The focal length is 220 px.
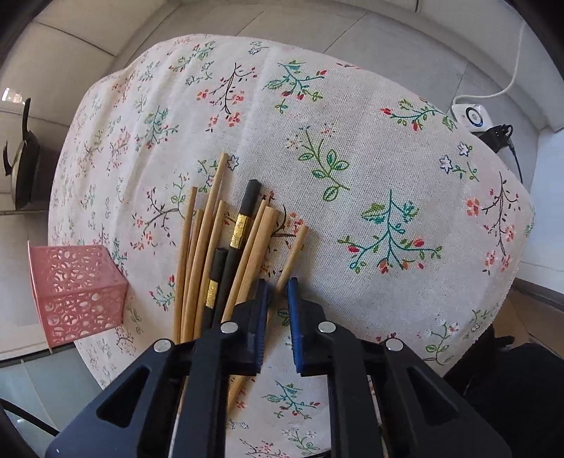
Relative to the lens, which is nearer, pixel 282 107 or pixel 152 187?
pixel 282 107

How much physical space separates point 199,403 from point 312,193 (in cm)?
10.8

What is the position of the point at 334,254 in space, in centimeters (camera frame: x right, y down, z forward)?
(3.0, 1.2, 11.4)

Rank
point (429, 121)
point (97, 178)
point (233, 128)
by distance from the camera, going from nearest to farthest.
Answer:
1. point (429, 121)
2. point (233, 128)
3. point (97, 178)

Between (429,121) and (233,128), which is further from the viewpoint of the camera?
(233,128)

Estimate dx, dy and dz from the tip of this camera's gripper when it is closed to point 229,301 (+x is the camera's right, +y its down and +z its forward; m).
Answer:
(-0.032, 0.007, 0.001)

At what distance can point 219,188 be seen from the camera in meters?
0.134

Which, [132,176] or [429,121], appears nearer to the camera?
[429,121]

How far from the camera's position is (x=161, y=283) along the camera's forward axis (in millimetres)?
154

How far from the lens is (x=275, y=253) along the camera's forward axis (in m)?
0.125

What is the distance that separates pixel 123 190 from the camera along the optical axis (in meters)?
0.169

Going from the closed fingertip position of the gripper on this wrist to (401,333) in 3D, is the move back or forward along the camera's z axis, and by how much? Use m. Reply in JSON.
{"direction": "back", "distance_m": 0.030}

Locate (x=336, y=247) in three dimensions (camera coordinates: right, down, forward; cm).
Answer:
(3.1, 0.8, 11.3)

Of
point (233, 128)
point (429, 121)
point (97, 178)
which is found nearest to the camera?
point (429, 121)

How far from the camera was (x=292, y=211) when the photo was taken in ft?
0.397

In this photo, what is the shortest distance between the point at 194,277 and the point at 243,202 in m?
0.060

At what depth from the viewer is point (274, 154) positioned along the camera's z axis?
4.82 inches

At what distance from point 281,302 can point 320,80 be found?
5.50 inches

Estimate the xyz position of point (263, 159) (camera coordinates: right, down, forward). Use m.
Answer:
(-0.009, -0.044, 0.125)

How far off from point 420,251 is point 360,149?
6.4 centimetres

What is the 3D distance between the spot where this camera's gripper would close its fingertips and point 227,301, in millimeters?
36

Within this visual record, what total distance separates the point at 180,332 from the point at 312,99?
0.613 ft

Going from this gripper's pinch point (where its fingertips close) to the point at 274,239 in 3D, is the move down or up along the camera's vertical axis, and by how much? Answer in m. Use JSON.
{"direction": "up", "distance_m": 0.033}

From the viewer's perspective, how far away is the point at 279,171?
12.2 centimetres

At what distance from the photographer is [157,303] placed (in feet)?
0.518

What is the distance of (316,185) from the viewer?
0.116 metres

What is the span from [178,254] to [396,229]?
0.464 feet
